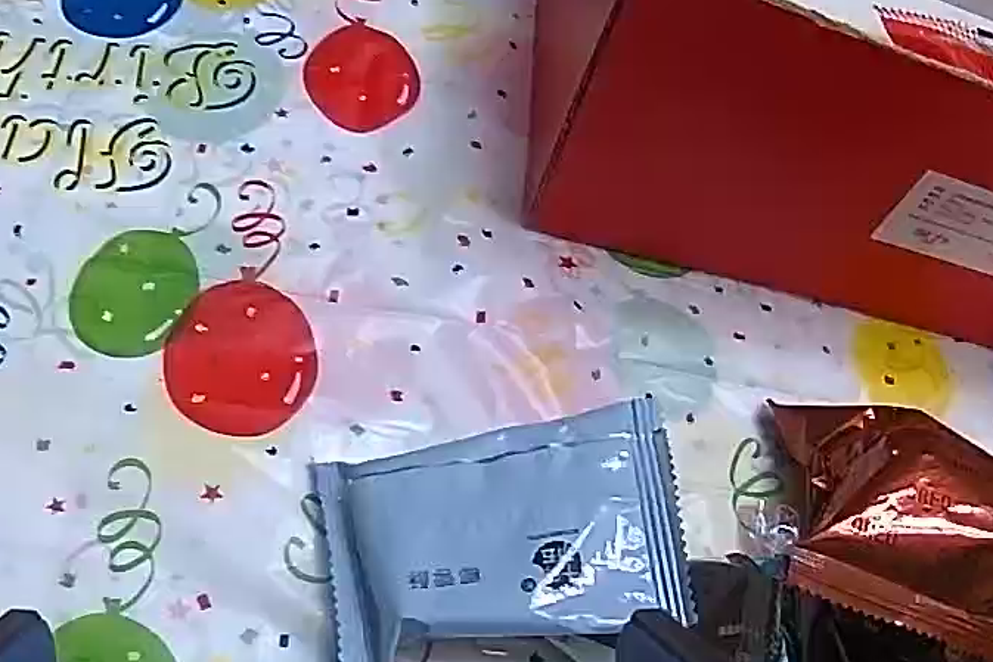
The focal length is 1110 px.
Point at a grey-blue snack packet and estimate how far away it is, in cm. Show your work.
Position in the image: (542, 530)
Opposite edges: (331, 578), (676, 507)
Span in the image = √((676 − 331)² + (578 − 507)²) = 352 px
True span ≈ 8.4 cm
Depth = focal length × true span ÷ span in the image = 1110 × 8.4 ÷ 352 = 26.5 cm
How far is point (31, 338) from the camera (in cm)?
29.3
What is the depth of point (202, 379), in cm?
29.3
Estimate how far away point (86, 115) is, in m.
0.34
